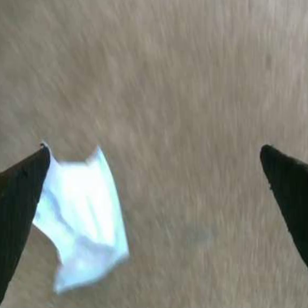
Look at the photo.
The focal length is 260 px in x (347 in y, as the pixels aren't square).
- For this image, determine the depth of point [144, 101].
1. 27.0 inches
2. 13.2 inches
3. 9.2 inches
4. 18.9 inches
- 2.
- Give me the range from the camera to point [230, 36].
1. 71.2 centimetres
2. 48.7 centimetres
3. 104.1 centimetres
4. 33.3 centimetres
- 4.
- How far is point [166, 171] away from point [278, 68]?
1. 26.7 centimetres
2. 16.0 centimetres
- 2.
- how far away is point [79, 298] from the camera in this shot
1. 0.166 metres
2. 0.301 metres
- 2.
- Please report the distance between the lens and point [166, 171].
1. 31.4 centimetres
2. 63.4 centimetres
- 1.
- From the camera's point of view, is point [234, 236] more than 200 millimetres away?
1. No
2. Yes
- 2.
